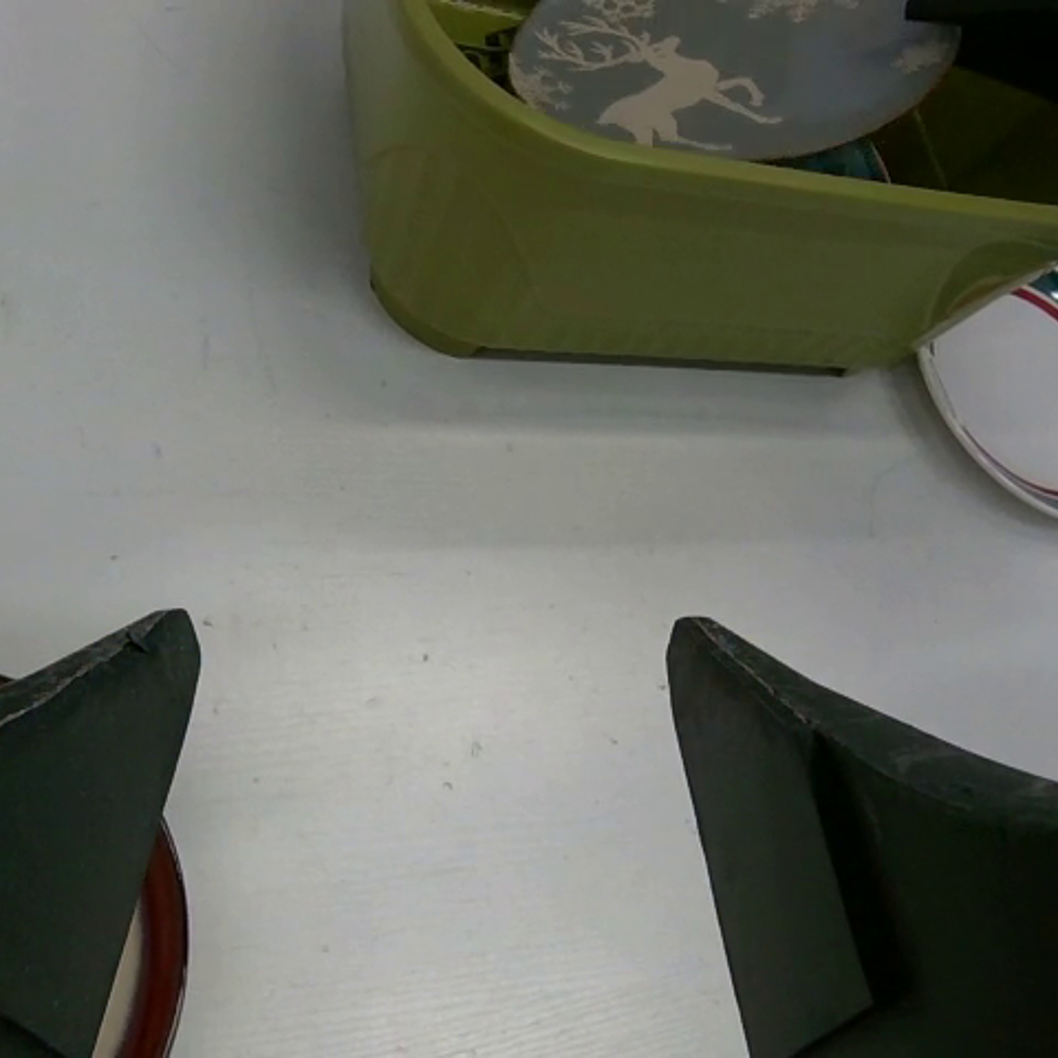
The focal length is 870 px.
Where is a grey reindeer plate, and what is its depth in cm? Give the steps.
Pixel: (743, 78)
Edge pixels: (512, 79), (937, 79)
Size in the image = 937 - 512 = 425 px
Real size ≈ 20.1 cm
Depth = focal length · real size / size in the image = 870 · 20.1 / 425 = 41.1 cm
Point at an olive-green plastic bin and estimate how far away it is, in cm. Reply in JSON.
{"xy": [523, 232], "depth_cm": 33.8}
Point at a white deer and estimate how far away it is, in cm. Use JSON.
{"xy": [644, 115], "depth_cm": 42.5}
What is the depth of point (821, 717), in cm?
9.5
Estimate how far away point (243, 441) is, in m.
0.40
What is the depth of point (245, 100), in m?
0.47
